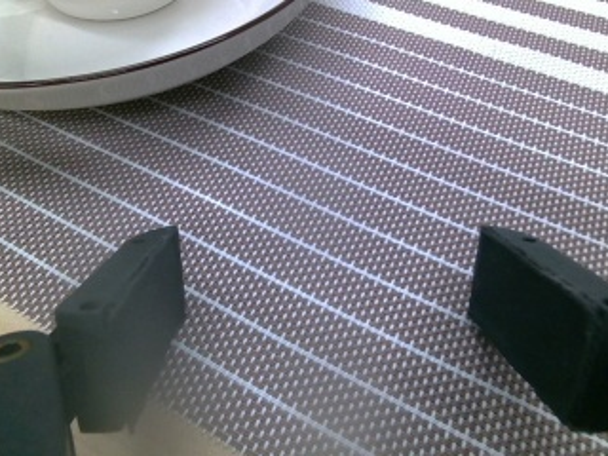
**Determine the distance from the striped mat near x=420, y=143 to point x=109, y=57. [cm] Round it. Tell me briefly.**
Roughly 11 centimetres.

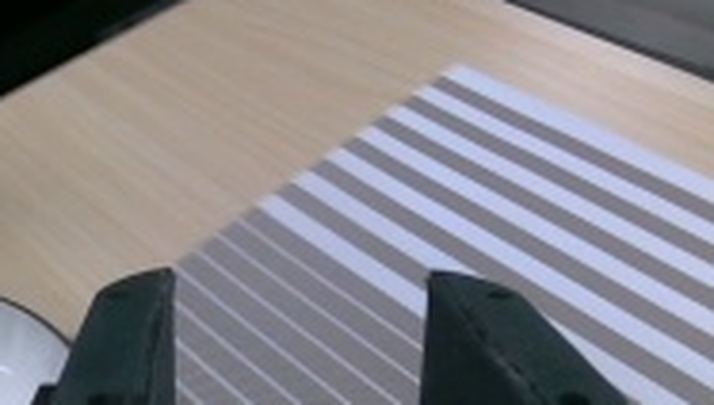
**Determine the distance from point x=337, y=277 to point x=242, y=227. [cm] Round it. Tell me briefly.**
Roughly 5 centimetres.

